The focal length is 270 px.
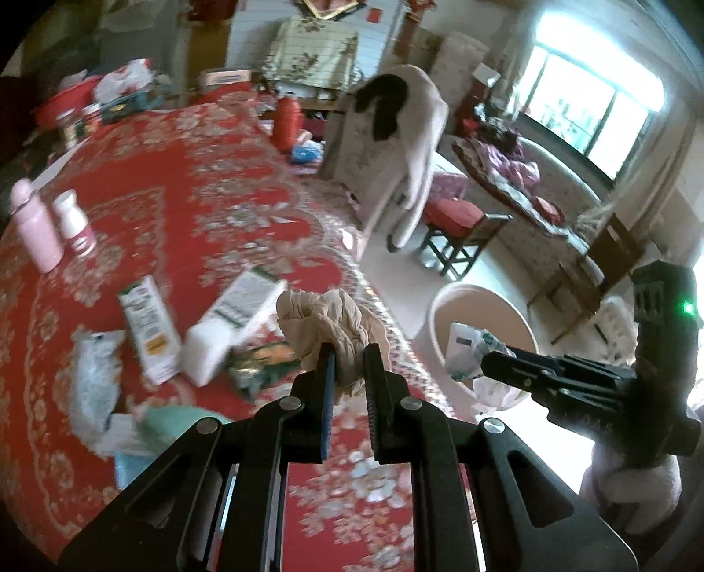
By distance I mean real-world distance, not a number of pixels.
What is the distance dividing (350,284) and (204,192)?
0.325 meters

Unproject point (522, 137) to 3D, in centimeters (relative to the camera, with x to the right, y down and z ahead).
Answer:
(208.6, -181.5, 239.6)

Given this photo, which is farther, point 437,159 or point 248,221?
point 437,159

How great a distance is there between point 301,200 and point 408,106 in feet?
1.535

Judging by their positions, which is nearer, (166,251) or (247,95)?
(166,251)

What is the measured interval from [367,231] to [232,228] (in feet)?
2.056

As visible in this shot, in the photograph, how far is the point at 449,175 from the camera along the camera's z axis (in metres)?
1.638

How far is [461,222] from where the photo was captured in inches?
53.76

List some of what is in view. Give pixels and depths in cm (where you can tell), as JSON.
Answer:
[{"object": "pink bottle", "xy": [35, 229]}, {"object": "red tablecloth", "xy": [198, 207], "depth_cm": 40.3}, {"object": "green snack packet", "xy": [260, 365], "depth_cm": 24.7}, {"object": "white box", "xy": [240, 304], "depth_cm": 28.0}, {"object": "draped coat", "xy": [396, 154], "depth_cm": 71.6}, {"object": "bag", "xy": [467, 348], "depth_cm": 16.7}]

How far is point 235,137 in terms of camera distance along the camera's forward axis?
1.969 feet

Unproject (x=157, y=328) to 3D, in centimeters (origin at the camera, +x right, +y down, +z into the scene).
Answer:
(-19.3, 4.1, 22.3)

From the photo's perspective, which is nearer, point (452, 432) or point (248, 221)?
point (452, 432)

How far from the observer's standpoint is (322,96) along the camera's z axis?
243.4 centimetres

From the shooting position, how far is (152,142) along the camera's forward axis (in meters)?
0.526

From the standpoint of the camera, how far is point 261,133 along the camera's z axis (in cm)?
64.7

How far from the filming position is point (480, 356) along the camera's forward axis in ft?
0.541

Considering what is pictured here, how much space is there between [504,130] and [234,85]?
2.612 meters

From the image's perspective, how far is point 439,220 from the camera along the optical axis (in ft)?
4.693
